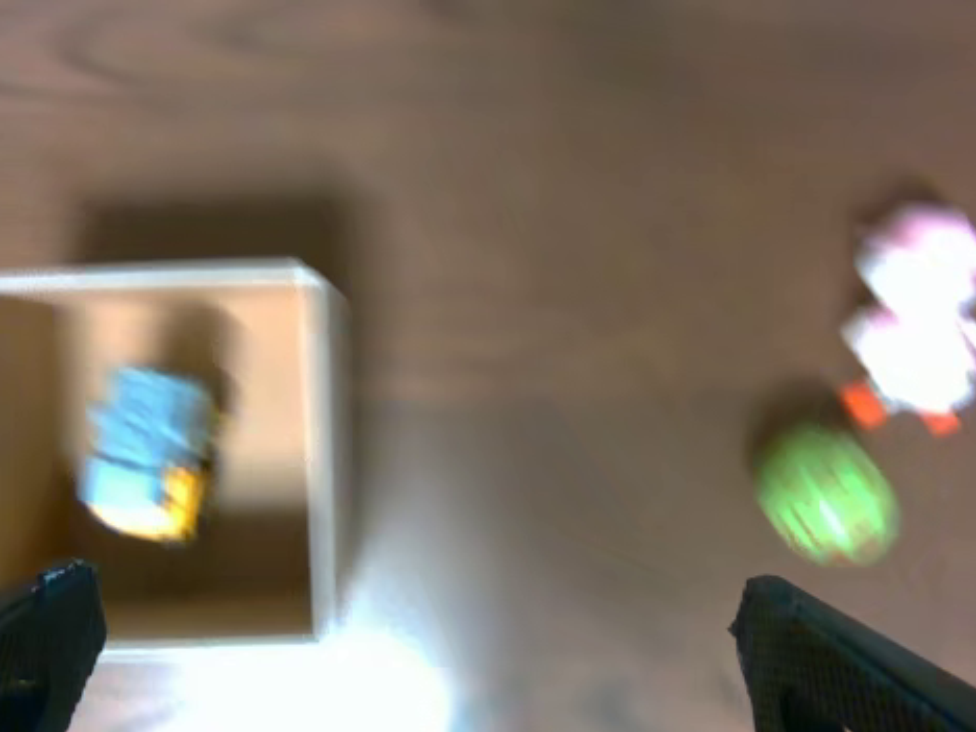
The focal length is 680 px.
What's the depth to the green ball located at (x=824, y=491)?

Around 36.1 centimetres.

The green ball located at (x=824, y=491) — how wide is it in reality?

About 6.3 centimetres, judging by the image.

